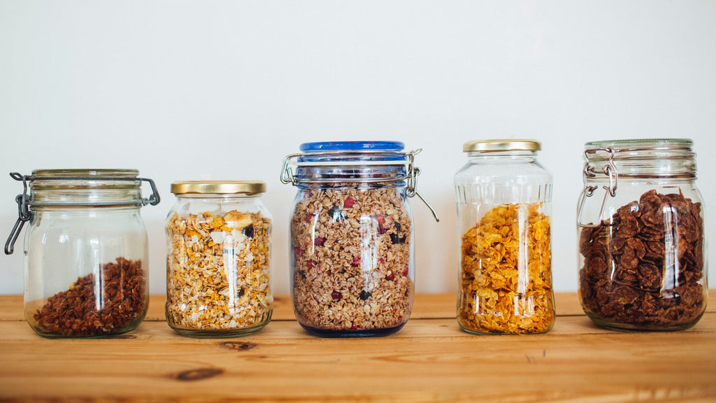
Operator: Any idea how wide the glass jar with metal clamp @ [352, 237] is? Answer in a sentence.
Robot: I'd put it at 5.0 inches.
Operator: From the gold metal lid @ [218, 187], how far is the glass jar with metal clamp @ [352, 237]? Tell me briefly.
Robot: Straight line: 4.9 inches.
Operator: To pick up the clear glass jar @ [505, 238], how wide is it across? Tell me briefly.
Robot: Roughly 3.2 inches.
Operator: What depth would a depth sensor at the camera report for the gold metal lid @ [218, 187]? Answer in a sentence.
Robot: That's 25.3 inches.
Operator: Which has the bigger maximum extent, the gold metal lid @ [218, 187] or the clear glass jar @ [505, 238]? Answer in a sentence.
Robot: The clear glass jar wins.
